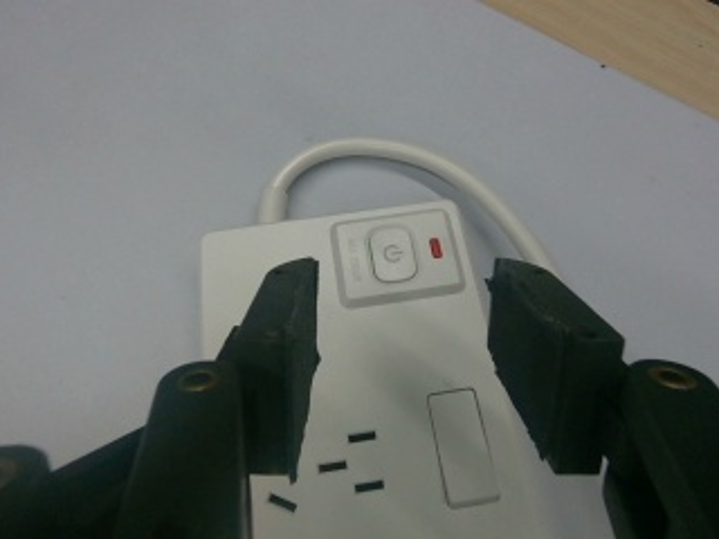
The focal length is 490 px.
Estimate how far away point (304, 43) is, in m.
0.221
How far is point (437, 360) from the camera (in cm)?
14.0
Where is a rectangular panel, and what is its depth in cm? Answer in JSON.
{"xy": [463, 445], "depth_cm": 13.1}
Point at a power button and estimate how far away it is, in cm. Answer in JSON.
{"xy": [392, 250], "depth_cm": 15.1}
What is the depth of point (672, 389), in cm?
6.5
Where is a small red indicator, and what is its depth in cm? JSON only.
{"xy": [434, 245], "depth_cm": 15.2}
